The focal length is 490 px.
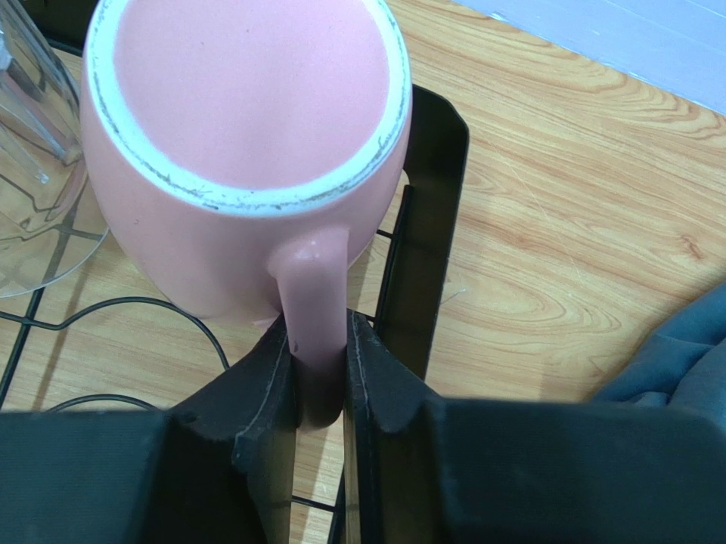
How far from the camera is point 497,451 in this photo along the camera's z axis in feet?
0.110

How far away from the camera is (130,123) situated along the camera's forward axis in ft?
0.291

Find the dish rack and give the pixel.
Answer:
[431,227]

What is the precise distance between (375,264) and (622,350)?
0.134 m

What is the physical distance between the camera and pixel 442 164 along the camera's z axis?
0.599 ft

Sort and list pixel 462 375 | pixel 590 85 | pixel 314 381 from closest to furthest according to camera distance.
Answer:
pixel 314 381 → pixel 462 375 → pixel 590 85

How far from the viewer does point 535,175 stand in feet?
0.847

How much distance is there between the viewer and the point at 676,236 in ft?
0.911

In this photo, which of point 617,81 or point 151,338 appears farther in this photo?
point 617,81

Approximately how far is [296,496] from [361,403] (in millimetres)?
135

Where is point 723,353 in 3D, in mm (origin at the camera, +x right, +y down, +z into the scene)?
(157, 36, 227)

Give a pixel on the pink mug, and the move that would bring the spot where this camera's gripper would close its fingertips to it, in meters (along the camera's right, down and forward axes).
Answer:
[238,171], offset (-0.009, -0.036, -0.058)

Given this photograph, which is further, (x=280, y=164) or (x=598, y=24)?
(x=598, y=24)

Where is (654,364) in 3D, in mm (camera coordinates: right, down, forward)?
(134, 43, 238)

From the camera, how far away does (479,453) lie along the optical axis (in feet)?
0.110

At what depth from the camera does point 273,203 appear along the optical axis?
0.297 feet

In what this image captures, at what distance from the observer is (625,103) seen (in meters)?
0.285

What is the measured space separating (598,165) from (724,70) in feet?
0.271

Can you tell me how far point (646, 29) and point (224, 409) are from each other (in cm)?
28.5
